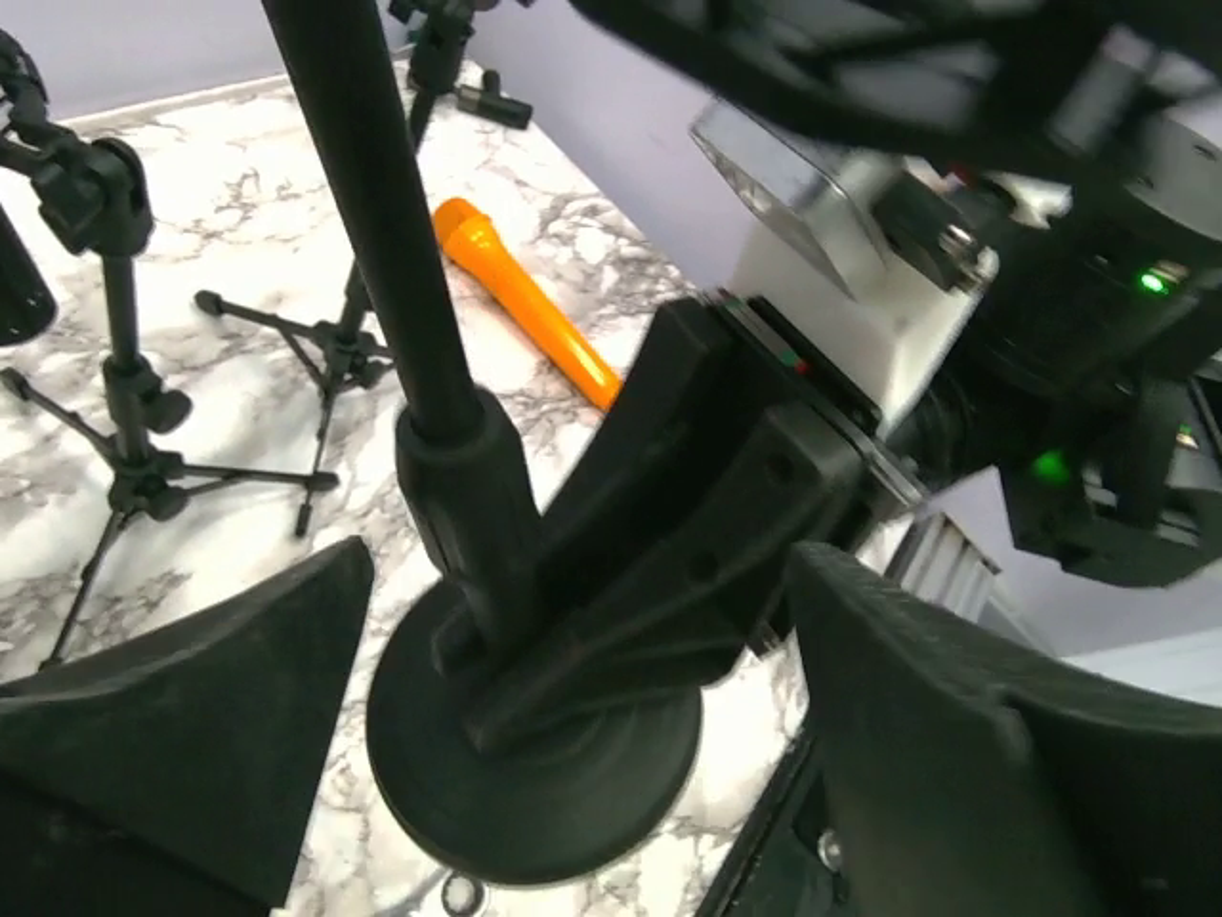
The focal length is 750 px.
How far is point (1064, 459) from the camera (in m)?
0.24
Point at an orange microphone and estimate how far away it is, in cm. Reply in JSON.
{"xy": [464, 230], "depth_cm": 62.4}
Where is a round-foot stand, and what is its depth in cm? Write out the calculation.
Location: (541, 812)
Endpoints: (371, 692), (662, 816)
Apparent span = √((662 - 371)² + (816 - 692)²) = 316 px
Real span ≈ 9.8 cm
Depth = focal length × real span / apparent span = 750 × 9.8 / 316 = 23.3 cm
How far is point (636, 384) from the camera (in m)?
0.20
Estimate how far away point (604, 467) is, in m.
0.20
